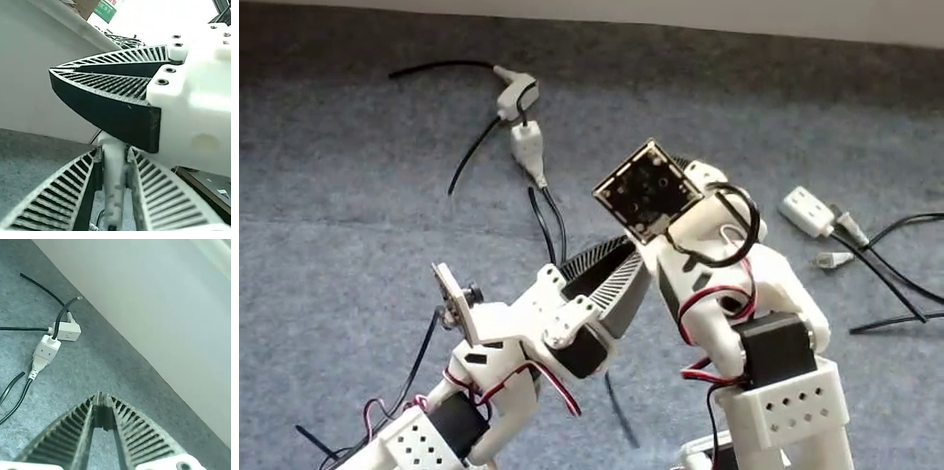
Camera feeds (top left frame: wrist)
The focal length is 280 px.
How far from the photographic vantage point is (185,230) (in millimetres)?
77

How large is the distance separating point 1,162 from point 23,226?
1.475ft

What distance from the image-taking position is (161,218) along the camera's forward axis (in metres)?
0.09

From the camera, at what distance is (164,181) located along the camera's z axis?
0.10 metres

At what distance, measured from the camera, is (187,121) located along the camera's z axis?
0.12m

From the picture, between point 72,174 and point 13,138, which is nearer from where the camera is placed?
point 72,174

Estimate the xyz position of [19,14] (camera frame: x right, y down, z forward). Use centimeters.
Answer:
(-15.6, -16.5, 45.3)

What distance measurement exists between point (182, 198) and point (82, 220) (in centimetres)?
3.6

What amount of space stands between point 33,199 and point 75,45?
49.3 centimetres

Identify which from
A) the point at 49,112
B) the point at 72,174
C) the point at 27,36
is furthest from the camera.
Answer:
the point at 49,112

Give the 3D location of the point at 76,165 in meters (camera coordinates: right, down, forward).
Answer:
(-0.017, 0.021, 0.119)

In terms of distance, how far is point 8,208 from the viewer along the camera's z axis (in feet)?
1.29

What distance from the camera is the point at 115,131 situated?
125mm

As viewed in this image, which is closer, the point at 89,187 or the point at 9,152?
the point at 89,187

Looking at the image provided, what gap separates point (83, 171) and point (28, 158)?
482 millimetres

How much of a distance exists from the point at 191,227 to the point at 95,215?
446mm

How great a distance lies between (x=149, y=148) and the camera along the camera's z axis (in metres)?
0.12

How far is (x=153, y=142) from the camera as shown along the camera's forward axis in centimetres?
11.8

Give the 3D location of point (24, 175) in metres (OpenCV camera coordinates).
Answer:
(-0.161, 0.107, 0.497)

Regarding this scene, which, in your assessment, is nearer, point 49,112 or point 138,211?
point 138,211

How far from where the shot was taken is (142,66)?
0.16m

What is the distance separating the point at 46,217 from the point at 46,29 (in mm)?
460

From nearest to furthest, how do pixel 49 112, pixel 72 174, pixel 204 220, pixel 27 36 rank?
pixel 204 220, pixel 72 174, pixel 27 36, pixel 49 112
